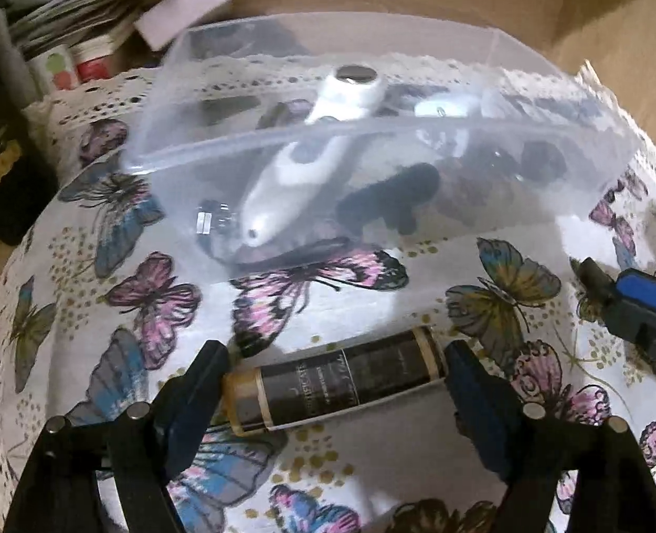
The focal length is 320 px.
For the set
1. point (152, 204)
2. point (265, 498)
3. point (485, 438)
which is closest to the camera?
point (485, 438)

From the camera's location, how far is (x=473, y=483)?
95 mm

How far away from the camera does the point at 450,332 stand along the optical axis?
0.131 meters

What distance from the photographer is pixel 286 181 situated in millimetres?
99

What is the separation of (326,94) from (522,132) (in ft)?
0.391

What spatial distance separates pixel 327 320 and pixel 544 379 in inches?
4.16

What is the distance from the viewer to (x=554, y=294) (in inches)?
5.63

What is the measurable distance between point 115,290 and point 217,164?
0.314 feet

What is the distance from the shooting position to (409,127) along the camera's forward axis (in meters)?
0.089

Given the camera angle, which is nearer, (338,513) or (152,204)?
(338,513)

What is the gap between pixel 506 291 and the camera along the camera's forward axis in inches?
5.64

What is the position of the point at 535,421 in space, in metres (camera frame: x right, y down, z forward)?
(0.054, 0.041, 0.064)

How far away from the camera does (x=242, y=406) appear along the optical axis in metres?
0.099

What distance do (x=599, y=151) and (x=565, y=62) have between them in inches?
13.20

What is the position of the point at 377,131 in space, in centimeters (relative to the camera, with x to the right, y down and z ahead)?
(1.4, -4.0, 8.8)

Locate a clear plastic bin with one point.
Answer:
[599,168]

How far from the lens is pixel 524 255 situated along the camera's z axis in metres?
0.155
